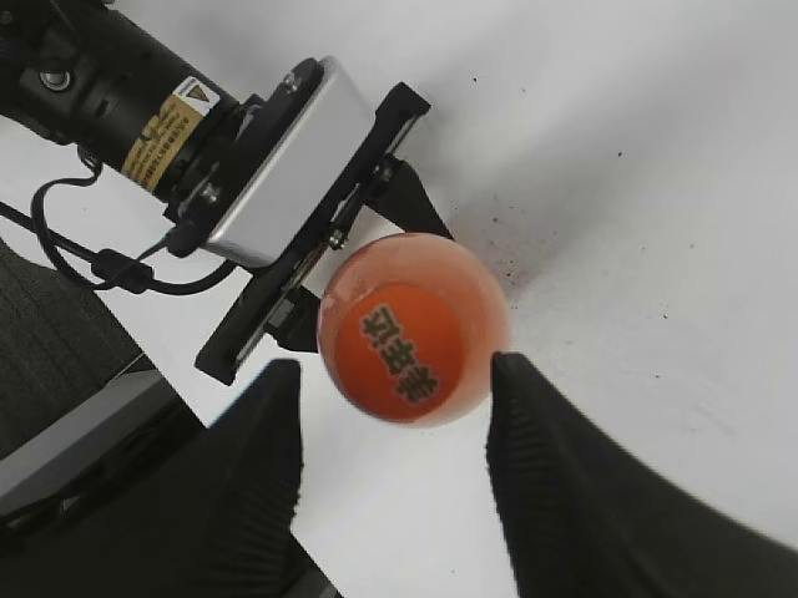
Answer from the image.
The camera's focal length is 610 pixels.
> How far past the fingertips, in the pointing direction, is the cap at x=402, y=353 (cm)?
1.3 cm ahead.
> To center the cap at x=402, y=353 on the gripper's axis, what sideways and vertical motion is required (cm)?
0.2 cm to the right and 0.4 cm up, then it's aligned.
